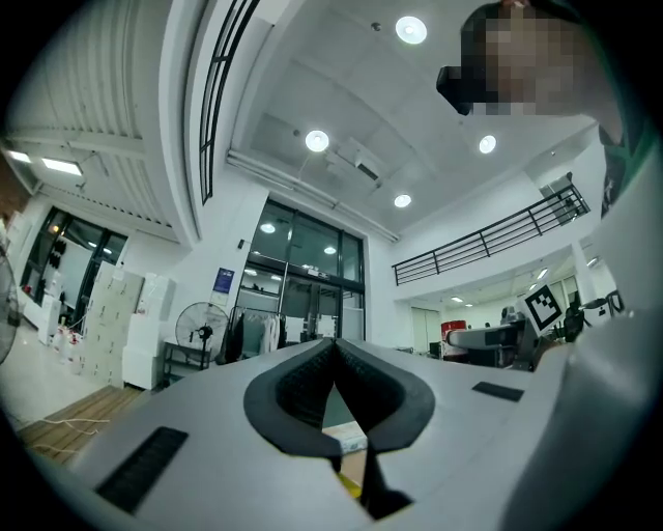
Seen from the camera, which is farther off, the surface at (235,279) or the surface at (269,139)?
The surface at (269,139) is further.
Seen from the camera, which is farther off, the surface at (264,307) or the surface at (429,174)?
The surface at (429,174) is further.
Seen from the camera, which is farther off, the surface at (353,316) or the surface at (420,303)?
The surface at (420,303) is further.
